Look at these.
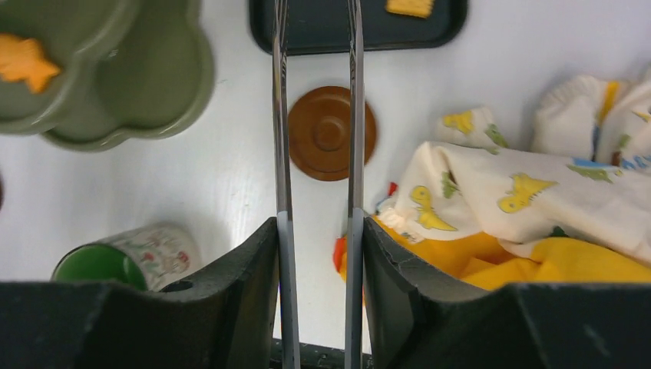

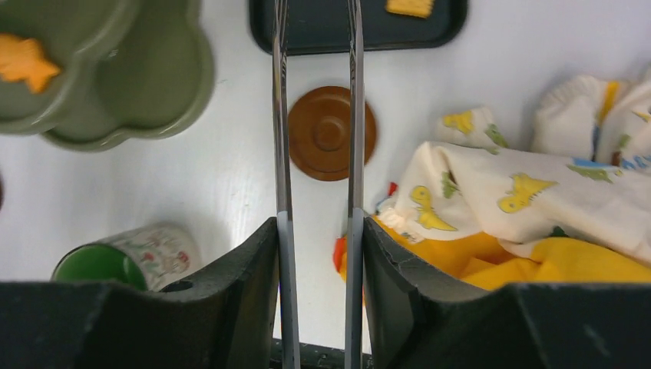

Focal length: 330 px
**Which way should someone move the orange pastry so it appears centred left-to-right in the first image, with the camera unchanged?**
Right.

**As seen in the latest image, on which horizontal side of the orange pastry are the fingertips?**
Right.

